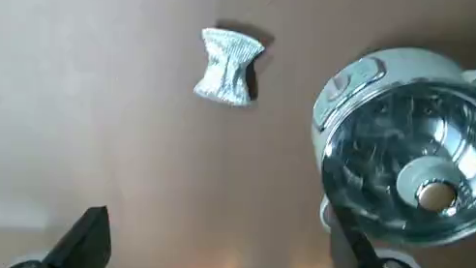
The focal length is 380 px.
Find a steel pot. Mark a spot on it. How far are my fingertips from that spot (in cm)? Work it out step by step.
Where the fingertips would meet: at (223, 210), depth ~ 15.6 cm
Steel pot: at (420, 147), depth ~ 55.9 cm
Forward = object depth - fingertip depth = 55.9 - 15.6 = 40.3 cm
Right of the fingertips ~ 27.3 cm
Down from the fingertips ~ 4.8 cm
Straight-line distance = sqrt(forward**2 + right**2 + down**2) = sqrt(40.3**2 + 27.3**2 + 4.8**2) = 48.9 cm
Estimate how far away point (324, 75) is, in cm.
57.6
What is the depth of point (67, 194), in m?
0.714
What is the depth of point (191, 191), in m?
0.678
